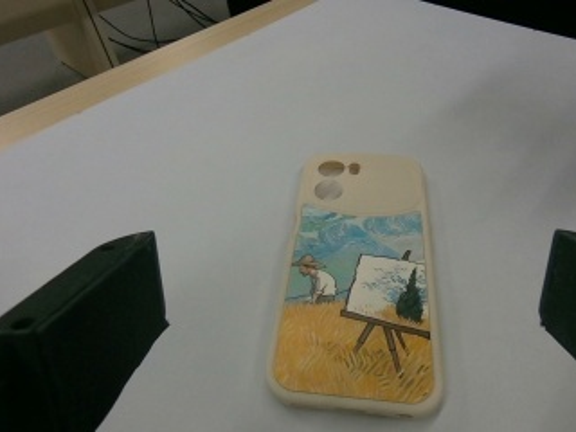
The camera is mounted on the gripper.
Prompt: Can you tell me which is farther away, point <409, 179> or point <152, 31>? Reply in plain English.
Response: The farther one is point <152, 31>.

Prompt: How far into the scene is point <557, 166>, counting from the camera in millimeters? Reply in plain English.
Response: Close to 270 mm.

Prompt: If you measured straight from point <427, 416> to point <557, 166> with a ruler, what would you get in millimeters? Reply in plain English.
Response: It's about 212 mm.

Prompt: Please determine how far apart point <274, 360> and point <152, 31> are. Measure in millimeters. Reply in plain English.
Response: ~2151 mm

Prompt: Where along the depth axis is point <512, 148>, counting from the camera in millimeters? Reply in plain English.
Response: Close to 290 mm.

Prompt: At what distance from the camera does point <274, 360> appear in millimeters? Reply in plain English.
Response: Roughly 181 mm.

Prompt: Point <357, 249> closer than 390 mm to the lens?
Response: Yep.

